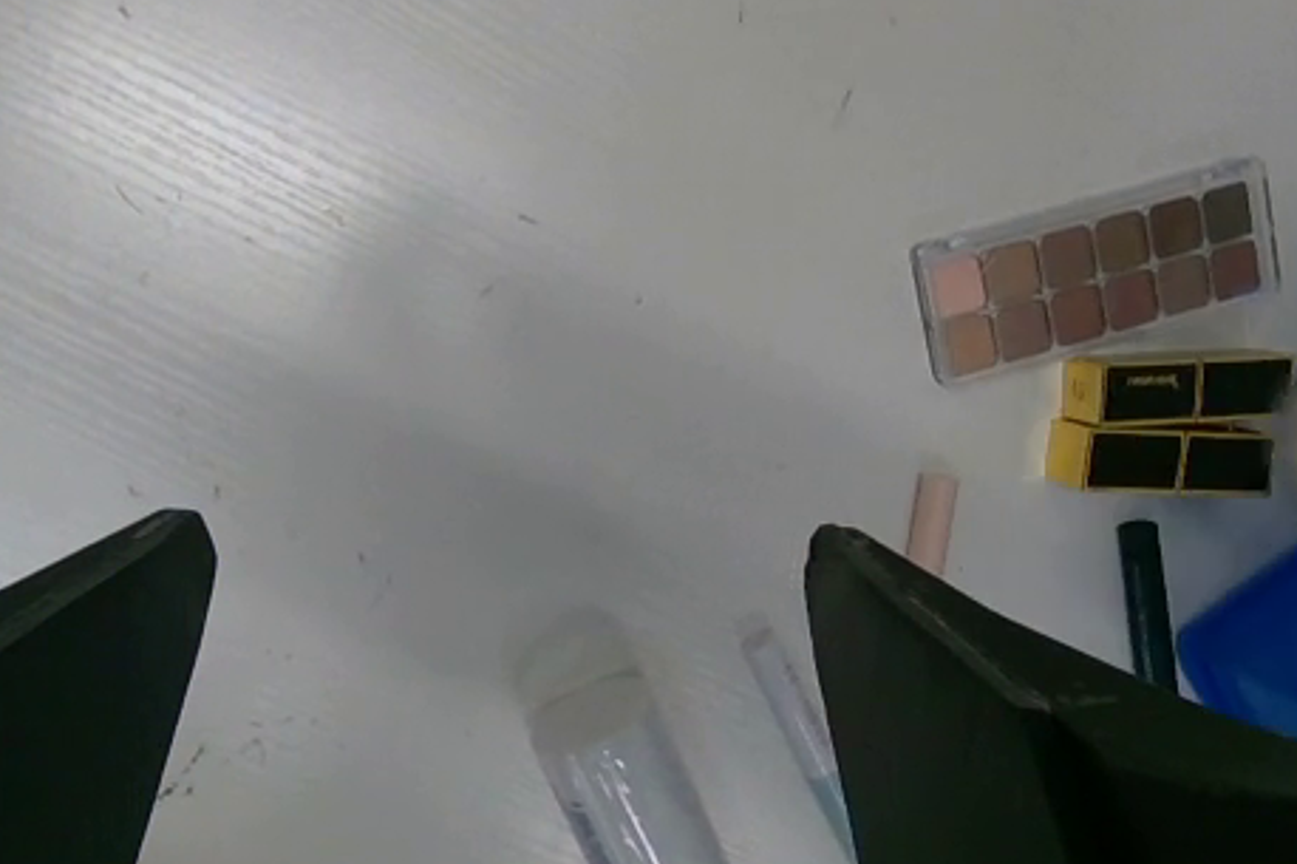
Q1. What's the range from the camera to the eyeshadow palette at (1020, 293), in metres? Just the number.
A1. 0.385

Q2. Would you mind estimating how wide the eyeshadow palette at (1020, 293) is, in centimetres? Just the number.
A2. 5.0

